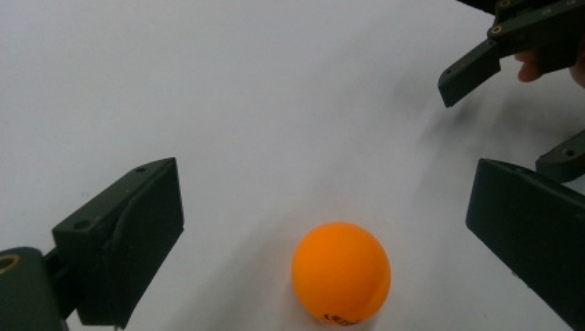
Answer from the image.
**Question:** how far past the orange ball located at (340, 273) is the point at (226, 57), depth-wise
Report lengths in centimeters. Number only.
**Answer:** 12.0

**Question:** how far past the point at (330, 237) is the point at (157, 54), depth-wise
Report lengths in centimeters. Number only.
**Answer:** 10.1

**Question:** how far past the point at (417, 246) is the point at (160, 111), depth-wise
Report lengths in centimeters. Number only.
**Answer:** 2.8

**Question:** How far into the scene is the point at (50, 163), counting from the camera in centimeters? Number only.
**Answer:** 15.5

